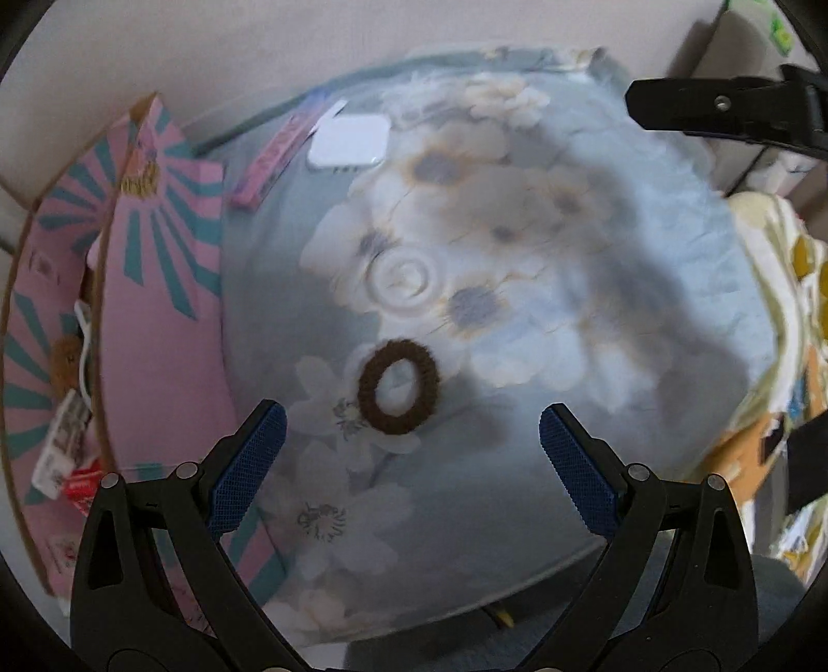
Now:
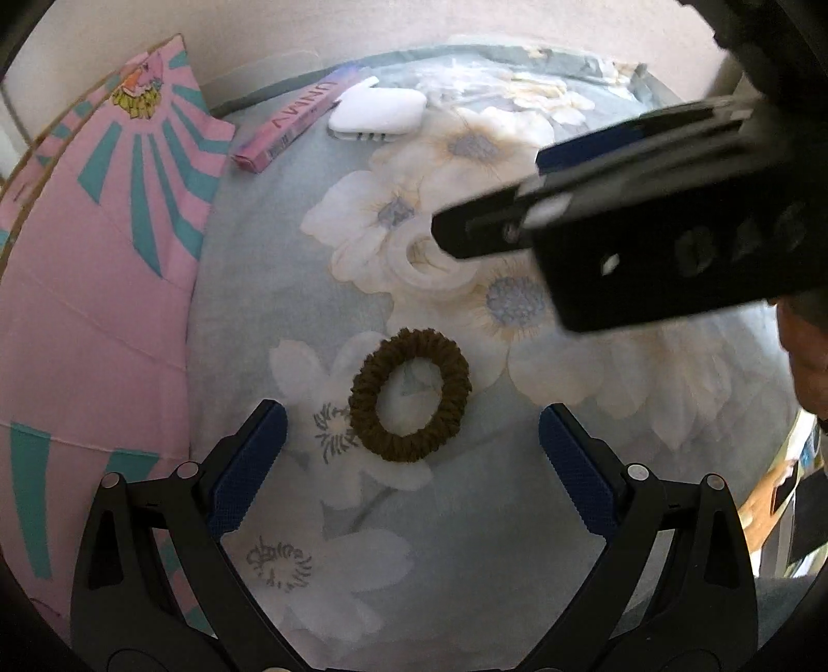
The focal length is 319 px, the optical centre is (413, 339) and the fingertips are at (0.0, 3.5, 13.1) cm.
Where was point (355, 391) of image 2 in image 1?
[360, 389]
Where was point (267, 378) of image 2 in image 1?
[296, 386]
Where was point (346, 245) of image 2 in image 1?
[338, 275]
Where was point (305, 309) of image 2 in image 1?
[315, 331]
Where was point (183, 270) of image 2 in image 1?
[211, 308]
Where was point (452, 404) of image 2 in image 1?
[429, 392]
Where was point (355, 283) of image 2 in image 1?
[351, 306]
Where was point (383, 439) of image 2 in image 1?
[383, 420]
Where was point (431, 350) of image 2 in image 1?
[411, 354]
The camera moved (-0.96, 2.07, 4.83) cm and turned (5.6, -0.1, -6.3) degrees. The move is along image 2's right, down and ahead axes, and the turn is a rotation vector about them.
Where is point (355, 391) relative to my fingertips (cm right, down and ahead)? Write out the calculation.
In image 1: (360, 389)
Lens distortion: small
With the camera's turn undone = (360, 389) rotated by (-5.6, 0.1, 6.3) degrees = (353, 415)
Disparity in y = 415 - 391 = 24 px
Pixels from centre = 415 - 339 = 76 px
Depth = (focal length × move down - pixels from centre × move ahead) / disparity = (319 × 2.07 - 76 × 4.83) / 24 = (660.33 - 367.08) / 24 = 293.25 / 24 = 12.2 cm
Right of the camera = (x - centre x) × depth / focal length = (355 - 413) × 12.2 / 319 = -2.2 cm
Down from the camera = (y - centre y) × depth / focal length = (391 - 339) × 12.2 / 319 = 2.0 cm
Offset = (right, down, depth) - fingertips = (-2.2, 2.0, 12.2) - (0.0, 3.5, 13.1) = (-2.2, -1.5, -0.9) cm
Would closing now pinch that exact spot? maybe
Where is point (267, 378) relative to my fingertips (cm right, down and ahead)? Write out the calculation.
In image 1: (296, 386)
Lens distortion: small
With the camera's turn undone = (296, 386) rotated by (-5.6, 0.1, 6.3) degrees = (288, 405)
Disparity in y = 405 - 378 = 27 px
Pixels from centre = 405 - 339 = 66 px
Depth = (focal length × move down - pixels from centre × move ahead) / disparity = (319 × 2.07 - 66 × 4.83) / 27 = (660.33 - 318.78) / 27 = 341.55 / 27 = 12.7 cm
Right of the camera ≈ -6.3 cm
Down from the camera ≈ 1.7 cm
Offset = (right, down, depth) - fingertips = (-6.3, 1.7, 12.7) - (0.0, 3.5, 13.1) = (-6.3, -1.8, -0.4) cm
Would closing now pinch that exact spot? no
